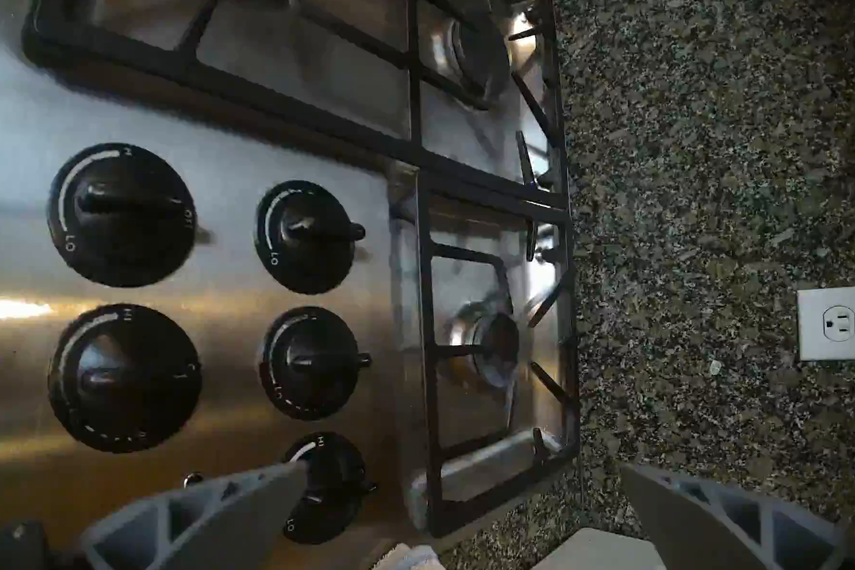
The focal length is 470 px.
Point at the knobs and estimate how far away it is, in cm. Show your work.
Position in the image: (124, 212)
Edges: (49, 198), (195, 234)
Apparent size = √((195 − 49)² + (234 − 198)²) = 150 px
Actual size ≈ 6.8 cm
Distance from the camera = focal length × actual size / apparent size = 470 × 6.8 / 150 = 21.3 cm
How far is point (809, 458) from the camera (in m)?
0.424
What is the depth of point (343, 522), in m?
0.287
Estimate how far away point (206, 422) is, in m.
0.230
